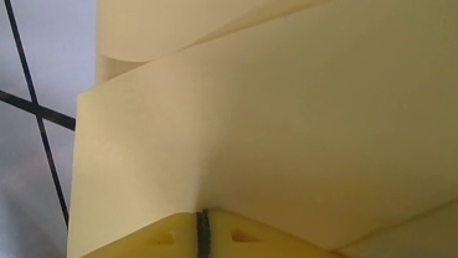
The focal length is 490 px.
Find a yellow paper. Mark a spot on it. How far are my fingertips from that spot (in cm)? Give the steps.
Where the fingertips would meet: at (206, 239), depth ≈ 9.3 cm
Yellow paper: at (327, 122), depth ≈ 6.7 cm
Ahead = object depth − fingertip depth = 6.7 − 9.3 = -2.6 cm
Right of the fingertips ≈ 1.6 cm
Down from the fingertips ≈ -2.6 cm
Total distance = √(ahead² + right² + down²) = √((-2.6)² + 1.6² + (-2.6)²) = 4.0 cm
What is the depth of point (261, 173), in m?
0.079
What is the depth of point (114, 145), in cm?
11.1
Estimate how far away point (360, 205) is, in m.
0.067
